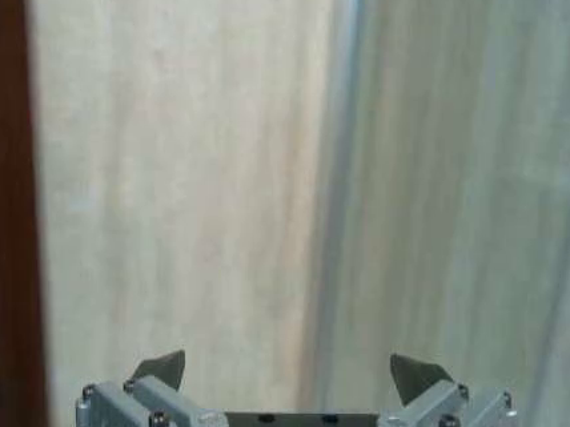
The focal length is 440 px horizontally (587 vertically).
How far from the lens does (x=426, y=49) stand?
667 millimetres

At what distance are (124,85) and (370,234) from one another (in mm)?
393

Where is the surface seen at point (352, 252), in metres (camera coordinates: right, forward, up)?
(0.119, 0.778, -0.051)

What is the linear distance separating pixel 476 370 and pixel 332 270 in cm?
94.2

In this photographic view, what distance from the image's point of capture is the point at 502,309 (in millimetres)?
1467

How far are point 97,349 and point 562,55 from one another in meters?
1.382

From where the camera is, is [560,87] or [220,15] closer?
[220,15]

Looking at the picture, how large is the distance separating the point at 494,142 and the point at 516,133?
0.207 feet

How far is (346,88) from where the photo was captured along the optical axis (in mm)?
798

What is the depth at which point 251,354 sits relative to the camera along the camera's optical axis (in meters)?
0.788

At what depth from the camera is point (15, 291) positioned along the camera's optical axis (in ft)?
1.480

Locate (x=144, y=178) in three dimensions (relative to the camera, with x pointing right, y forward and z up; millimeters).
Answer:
(-185, 567, 35)

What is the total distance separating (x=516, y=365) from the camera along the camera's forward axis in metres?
1.457

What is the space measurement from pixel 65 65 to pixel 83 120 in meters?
0.049

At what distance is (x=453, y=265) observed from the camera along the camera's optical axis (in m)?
1.551

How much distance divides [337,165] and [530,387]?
1.053 m

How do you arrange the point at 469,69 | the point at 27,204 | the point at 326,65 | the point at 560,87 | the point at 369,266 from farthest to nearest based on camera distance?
the point at 469,69
the point at 560,87
the point at 326,65
the point at 369,266
the point at 27,204

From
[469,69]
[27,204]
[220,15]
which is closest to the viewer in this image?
[27,204]

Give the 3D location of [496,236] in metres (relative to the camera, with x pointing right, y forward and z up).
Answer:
(0.695, 1.461, -0.056)

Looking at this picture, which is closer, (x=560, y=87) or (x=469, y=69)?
(x=560, y=87)

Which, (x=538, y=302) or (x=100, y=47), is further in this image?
(x=538, y=302)

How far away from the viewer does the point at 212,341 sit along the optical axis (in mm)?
710

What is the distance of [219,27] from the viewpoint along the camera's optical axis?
2.015ft
